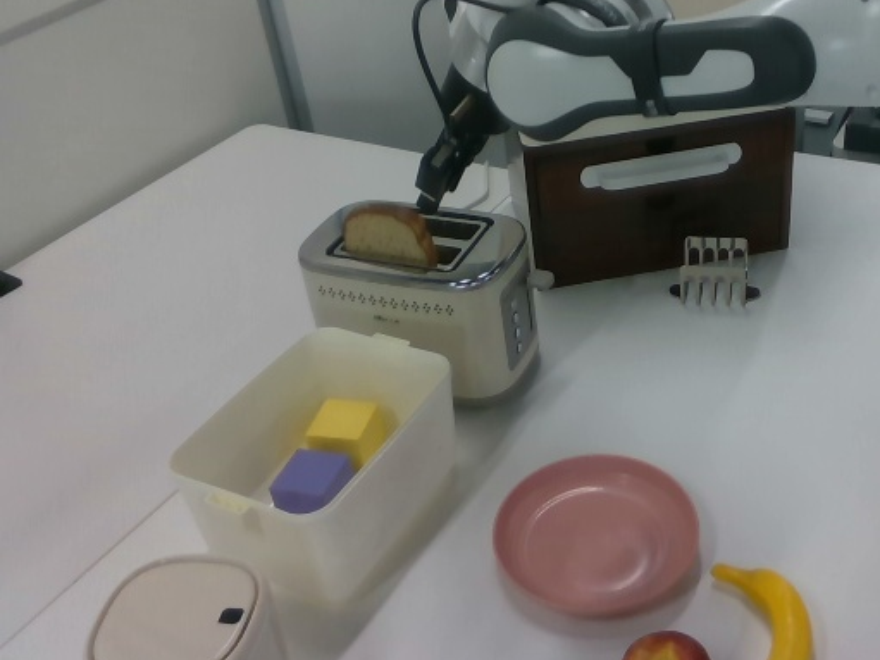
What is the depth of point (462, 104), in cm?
94.9
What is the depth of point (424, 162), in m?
0.968
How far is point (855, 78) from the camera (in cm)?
68.9
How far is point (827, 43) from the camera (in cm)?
68.1
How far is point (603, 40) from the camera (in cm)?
73.7
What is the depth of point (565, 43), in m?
0.753
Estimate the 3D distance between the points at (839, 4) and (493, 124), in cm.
37.4
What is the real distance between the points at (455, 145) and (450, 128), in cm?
1.8
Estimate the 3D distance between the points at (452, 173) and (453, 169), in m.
0.004
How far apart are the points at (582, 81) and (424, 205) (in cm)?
34.0
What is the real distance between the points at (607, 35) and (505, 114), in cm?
10.6
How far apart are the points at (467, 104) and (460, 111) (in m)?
0.012
